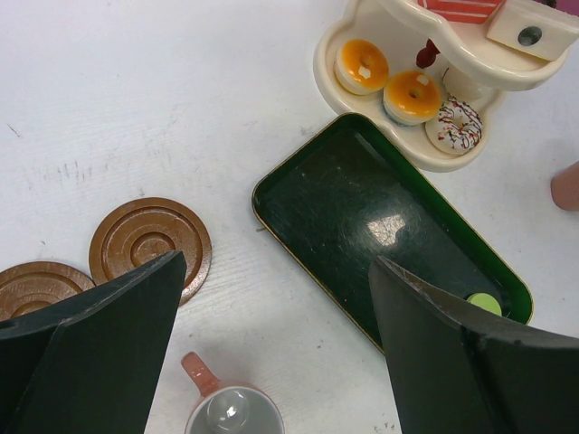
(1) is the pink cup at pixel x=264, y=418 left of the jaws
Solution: yes
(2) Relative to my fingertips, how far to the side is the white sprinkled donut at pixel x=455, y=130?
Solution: right: 7.9 in
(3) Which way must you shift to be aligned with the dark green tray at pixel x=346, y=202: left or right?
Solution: right
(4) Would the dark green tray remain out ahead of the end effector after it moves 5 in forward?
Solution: yes
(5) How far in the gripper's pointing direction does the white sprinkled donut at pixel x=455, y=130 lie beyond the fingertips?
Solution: 10.7 in
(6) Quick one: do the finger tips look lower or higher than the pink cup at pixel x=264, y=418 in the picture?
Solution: higher
